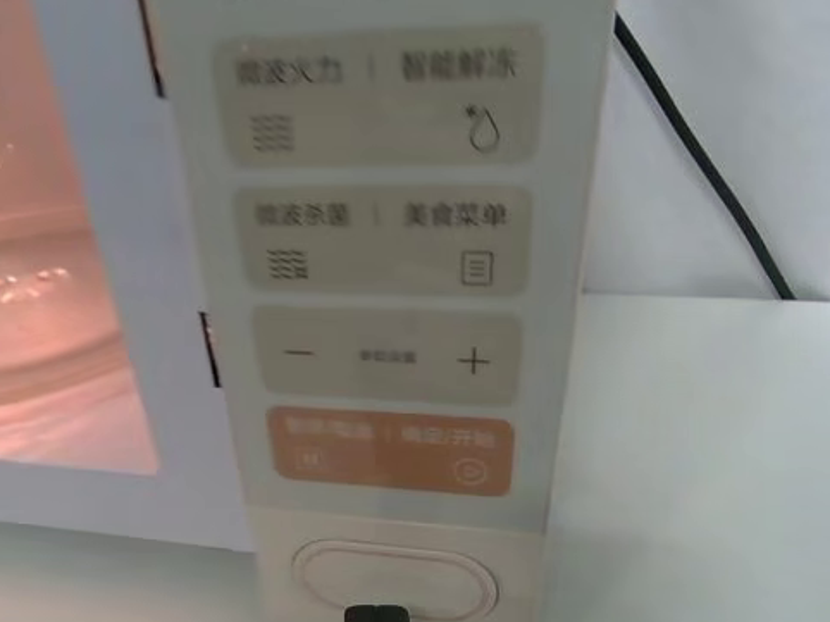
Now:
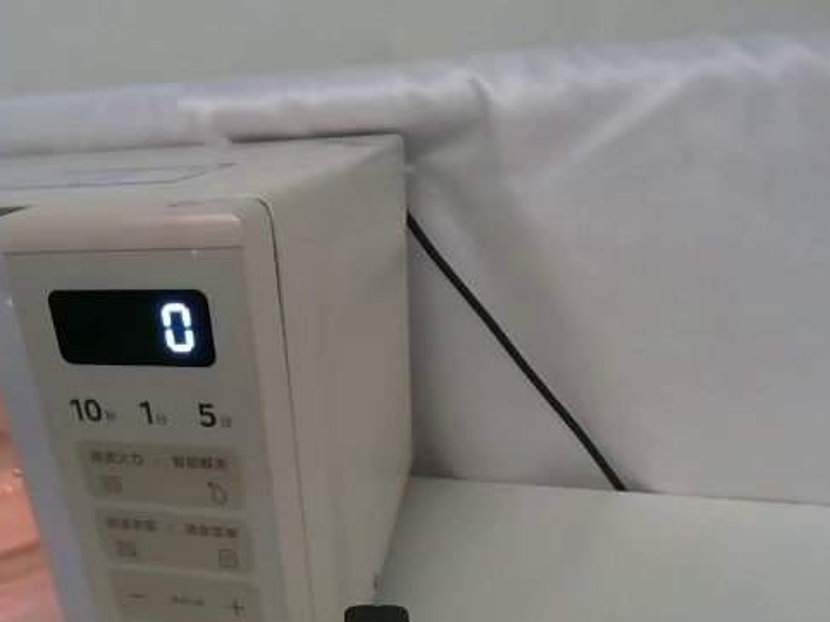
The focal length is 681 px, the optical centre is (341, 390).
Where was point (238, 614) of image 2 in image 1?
[476, 372]
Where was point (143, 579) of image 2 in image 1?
[313, 322]
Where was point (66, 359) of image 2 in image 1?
out of view
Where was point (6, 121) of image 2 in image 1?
out of view
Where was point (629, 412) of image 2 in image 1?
[820, 193]
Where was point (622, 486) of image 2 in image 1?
[790, 294]
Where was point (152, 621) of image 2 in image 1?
[319, 396]
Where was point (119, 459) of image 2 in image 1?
[294, 73]
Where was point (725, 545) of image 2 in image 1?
out of view
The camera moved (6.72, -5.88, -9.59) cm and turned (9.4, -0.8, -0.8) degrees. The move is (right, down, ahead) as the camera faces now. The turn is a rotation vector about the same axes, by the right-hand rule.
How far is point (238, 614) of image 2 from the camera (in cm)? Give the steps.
Same point in image 1: (476, 372)
Lens distortion: small
Without the rotation = (476, 372) rotated by (-9.4, 0.8, 0.8) degrees = (487, 486)
Shift in x = 487 - 238 = 249 px
Pixels from centre = 487 - 341 = 146 px
Depth = (focal length * move right - pixels from centre * move ahead) / shift = (681 * 6.72 - 146 * (-9.59)) / 249 = (4576.32 - (-1400.14)) / 249 = 5976.46 / 249 = 24.0 cm
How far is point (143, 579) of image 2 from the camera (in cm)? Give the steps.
Same point in image 1: (313, 322)
Lens distortion: small
Without the rotation = (313, 322) rotated by (-9.4, 0.8, 0.8) degrees = (323, 434)
Shift in x = 323 - 143 = 180 px
Pixels from centre = 323 - 341 = -18 px
Depth = (focal length * move right - pixels from centre * move ahead) / shift = (681 * 6.72 - (-18) * (-9.59)) / 180 = (4576.32 - 172.62) / 180 = 4403.7 / 180 = 24.5 cm
